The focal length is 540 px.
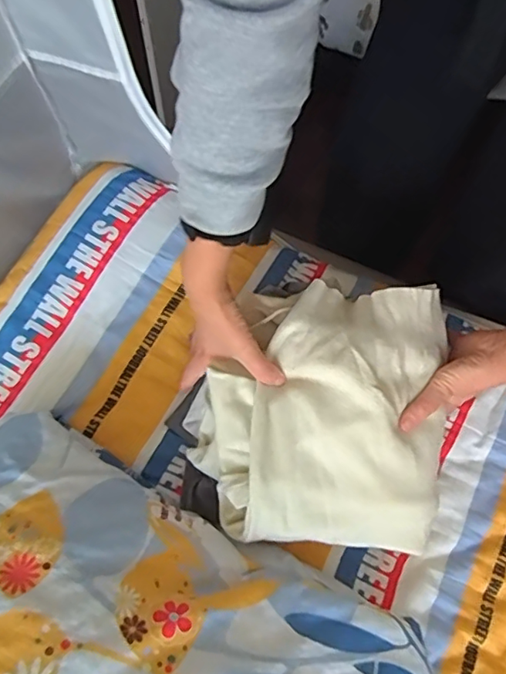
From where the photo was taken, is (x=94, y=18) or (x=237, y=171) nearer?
(x=237, y=171)

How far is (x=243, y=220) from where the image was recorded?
0.450 metres

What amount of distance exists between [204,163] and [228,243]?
8.5 cm

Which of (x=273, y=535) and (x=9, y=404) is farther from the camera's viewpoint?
(x=9, y=404)

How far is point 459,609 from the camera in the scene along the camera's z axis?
0.609 meters

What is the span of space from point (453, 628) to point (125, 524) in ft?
1.259

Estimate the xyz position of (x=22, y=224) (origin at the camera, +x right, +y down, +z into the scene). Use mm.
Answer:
(-314, -154, 737)

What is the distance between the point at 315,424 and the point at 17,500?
28.9 centimetres

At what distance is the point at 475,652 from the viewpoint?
59.3cm

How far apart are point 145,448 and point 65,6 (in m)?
0.479

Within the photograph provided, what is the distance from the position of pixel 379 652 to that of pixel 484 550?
20.7cm

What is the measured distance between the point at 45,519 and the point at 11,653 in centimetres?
10.9

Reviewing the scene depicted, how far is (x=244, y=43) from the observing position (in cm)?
32.2

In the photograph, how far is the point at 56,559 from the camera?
46.7cm

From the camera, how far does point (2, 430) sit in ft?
1.872

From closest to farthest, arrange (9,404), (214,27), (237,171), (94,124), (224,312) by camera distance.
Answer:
(214,27)
(237,171)
(224,312)
(9,404)
(94,124)

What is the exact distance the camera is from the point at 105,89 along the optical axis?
0.652 meters

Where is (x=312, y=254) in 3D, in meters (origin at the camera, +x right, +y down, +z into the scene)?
(0.083, -0.115, 0.759)

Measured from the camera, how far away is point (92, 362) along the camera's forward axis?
0.678 meters

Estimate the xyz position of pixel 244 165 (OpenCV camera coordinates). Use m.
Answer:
(-0.006, -0.130, 0.409)

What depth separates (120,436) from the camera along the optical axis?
25.67 inches

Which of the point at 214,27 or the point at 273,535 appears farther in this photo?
the point at 273,535

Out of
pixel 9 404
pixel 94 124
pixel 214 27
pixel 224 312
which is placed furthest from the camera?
pixel 94 124
